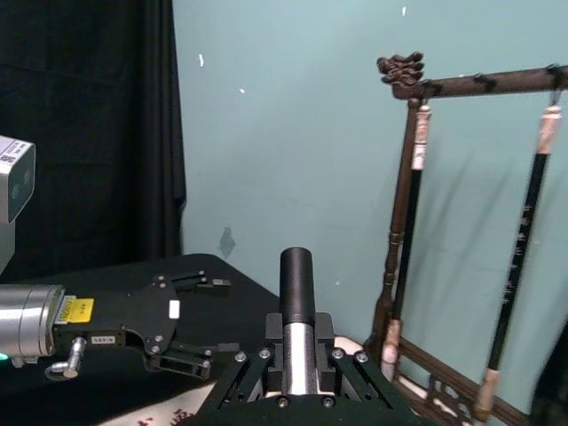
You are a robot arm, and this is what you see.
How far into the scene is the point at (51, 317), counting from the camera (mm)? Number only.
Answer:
278
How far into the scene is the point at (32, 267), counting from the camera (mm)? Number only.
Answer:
785
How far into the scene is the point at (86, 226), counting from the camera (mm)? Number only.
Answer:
848
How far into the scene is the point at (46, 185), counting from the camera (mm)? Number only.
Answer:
773
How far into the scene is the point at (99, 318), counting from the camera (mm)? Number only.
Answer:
293
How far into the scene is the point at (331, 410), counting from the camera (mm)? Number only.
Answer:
107
